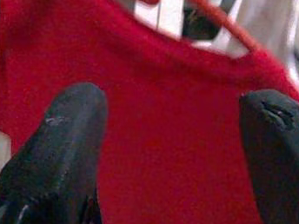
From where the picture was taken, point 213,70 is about 20.6 centimeters away.
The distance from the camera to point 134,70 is 24.8 centimeters.
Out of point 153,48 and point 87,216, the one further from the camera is point 153,48.
